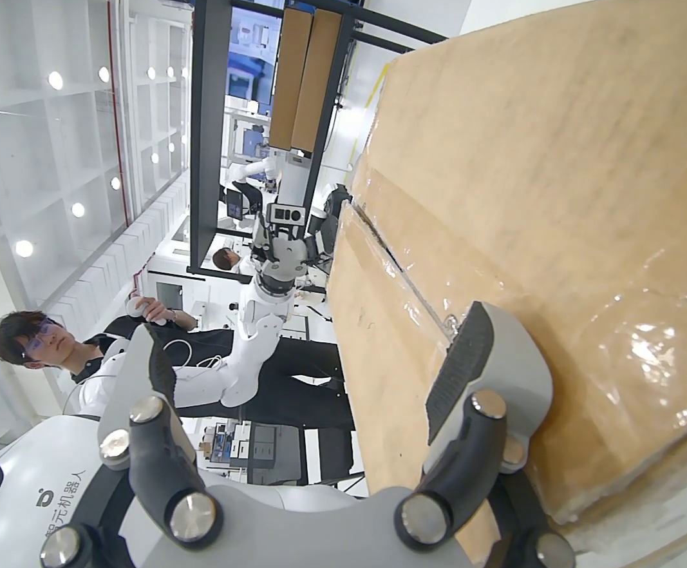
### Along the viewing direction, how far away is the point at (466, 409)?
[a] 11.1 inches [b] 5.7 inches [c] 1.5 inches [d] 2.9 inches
[d] 2.9 inches

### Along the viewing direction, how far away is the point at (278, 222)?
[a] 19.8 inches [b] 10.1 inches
[a] 19.8 inches

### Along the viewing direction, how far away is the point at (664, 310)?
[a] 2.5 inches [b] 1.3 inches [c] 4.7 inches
[a] 2.5 inches

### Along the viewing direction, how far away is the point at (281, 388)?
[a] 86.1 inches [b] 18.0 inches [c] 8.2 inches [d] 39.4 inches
[d] 39.4 inches

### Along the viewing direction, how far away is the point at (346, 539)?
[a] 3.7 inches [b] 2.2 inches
[b] 2.2 inches

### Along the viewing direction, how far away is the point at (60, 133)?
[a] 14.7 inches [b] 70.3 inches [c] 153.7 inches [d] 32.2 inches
[c] 153.7 inches

